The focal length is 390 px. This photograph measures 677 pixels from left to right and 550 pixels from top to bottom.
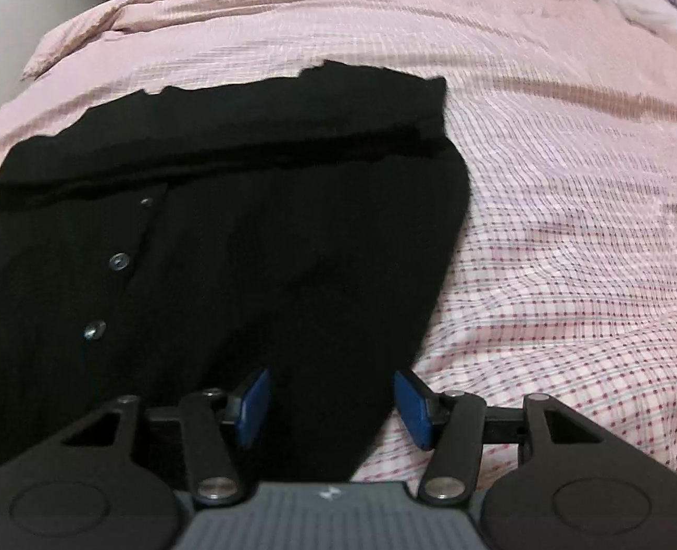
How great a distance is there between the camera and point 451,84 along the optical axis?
0.364 metres

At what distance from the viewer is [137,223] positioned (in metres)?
0.237

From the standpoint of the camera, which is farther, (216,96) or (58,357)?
(216,96)

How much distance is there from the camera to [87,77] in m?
0.488

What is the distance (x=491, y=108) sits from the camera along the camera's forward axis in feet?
1.077

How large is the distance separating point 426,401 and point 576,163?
26.3cm

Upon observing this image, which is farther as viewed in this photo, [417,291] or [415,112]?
[415,112]

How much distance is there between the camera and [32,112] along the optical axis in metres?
0.415

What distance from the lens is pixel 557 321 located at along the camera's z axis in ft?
0.566

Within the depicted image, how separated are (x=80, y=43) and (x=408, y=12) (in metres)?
0.930

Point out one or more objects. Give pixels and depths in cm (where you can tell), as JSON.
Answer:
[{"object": "pale pillow", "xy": [638, 0]}, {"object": "garment", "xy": [221, 253], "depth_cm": 21.7}, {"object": "bed cover", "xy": [586, 196], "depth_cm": 23.5}]

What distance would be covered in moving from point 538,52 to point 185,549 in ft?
2.116

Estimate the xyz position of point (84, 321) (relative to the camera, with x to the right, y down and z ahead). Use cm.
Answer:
(-14.7, 2.6, 18.9)

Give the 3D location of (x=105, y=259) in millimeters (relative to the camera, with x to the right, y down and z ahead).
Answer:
(-149, -11, 217)

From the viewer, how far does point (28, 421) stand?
0.149m

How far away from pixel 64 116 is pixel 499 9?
0.954m

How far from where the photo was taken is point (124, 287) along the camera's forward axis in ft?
0.668

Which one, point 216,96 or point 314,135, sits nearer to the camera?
point 314,135
